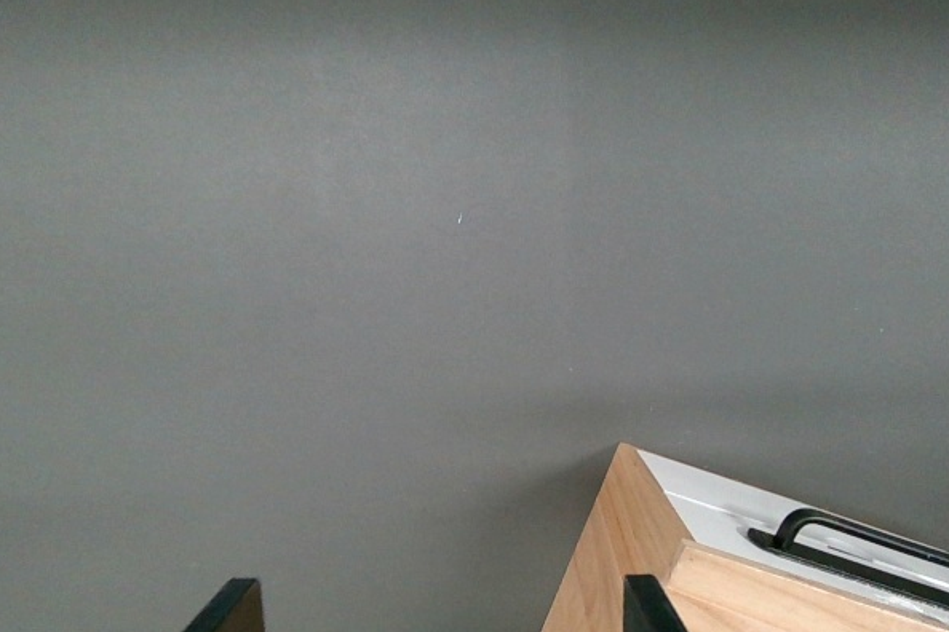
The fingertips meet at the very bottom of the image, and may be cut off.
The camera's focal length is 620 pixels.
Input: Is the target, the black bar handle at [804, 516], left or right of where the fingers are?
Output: From the hand's current position, the black bar handle at [804, 516] is to the right.
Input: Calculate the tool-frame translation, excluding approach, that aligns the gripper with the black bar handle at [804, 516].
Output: Aligning the claw with the black bar handle at [804, 516] in the end effector's frame takes 23.3 centimetres right and 5.4 centimetres down.
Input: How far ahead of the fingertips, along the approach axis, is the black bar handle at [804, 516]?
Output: In the pointing direction, the distance still to close between the jaws and the black bar handle at [804, 516] is 26.1 centimetres.
